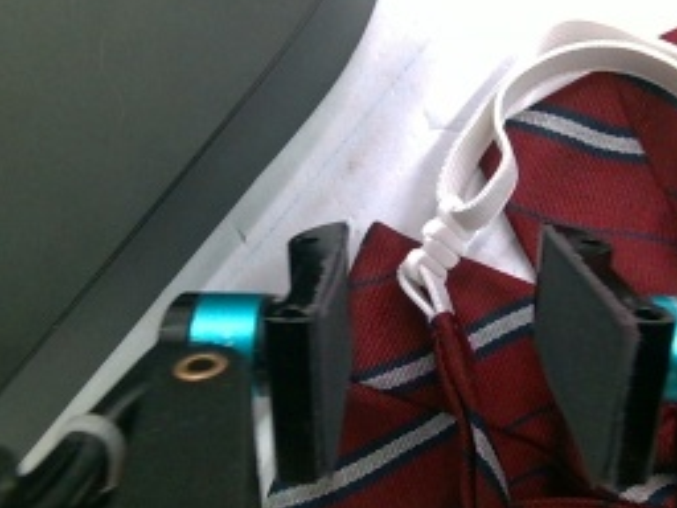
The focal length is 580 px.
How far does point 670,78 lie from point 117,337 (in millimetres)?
123

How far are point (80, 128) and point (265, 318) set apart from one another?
3.39 inches

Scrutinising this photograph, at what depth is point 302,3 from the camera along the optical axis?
13.1cm

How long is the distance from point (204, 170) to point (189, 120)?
0.104 feet

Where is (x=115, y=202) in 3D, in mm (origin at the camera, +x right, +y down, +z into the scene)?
(-49, -12, 131)

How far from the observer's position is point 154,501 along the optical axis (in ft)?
0.168

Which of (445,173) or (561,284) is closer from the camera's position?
(561,284)

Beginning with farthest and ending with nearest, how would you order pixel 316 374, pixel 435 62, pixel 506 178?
1. pixel 435 62
2. pixel 506 178
3. pixel 316 374

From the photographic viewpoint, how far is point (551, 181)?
117 millimetres

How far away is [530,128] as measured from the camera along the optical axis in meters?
0.118

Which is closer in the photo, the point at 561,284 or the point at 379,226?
the point at 561,284

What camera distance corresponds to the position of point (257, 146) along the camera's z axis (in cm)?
11.7

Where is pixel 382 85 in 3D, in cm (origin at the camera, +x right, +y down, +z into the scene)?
(1.0, -3.8, 12.9)

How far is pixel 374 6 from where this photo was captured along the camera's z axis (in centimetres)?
12.9

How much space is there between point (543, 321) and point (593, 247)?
1.7 centimetres

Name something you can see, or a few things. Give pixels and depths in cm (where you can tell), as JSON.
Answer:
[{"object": "maroon striped bow tie", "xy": [625, 191]}, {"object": "black tray", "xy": [27, 125], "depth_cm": 13.6}]

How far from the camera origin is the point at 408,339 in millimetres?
114

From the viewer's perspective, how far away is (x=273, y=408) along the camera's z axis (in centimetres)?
7.5
